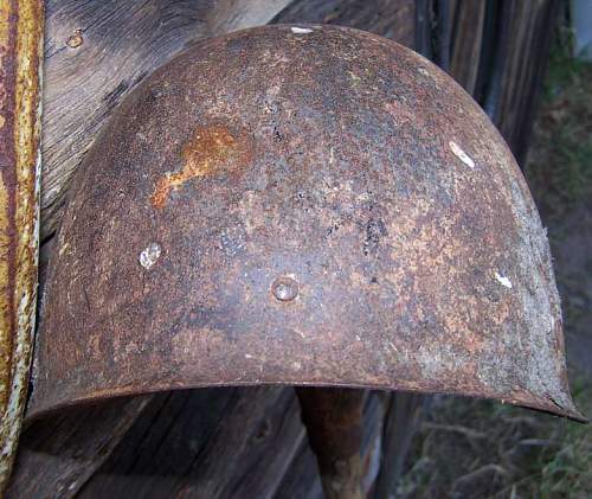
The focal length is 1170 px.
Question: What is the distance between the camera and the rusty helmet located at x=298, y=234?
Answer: The depth is 56.6 cm.

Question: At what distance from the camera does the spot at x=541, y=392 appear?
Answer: Approximately 60.3 cm.

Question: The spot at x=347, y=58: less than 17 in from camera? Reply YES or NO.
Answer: NO

